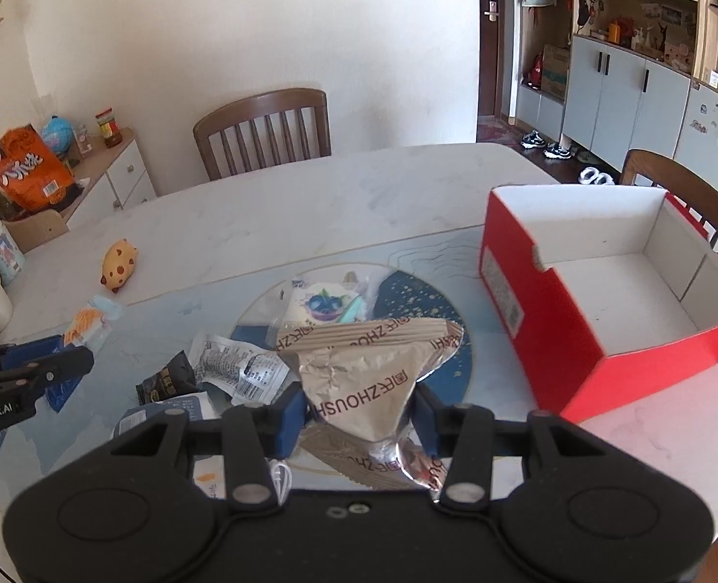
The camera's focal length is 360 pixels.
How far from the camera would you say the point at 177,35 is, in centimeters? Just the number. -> 85.0
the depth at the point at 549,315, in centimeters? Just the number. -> 25.2
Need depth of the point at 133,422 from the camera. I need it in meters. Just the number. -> 0.240
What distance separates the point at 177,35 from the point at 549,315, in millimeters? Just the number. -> 1280
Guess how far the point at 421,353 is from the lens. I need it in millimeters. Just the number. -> 142
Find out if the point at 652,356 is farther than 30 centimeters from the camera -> No
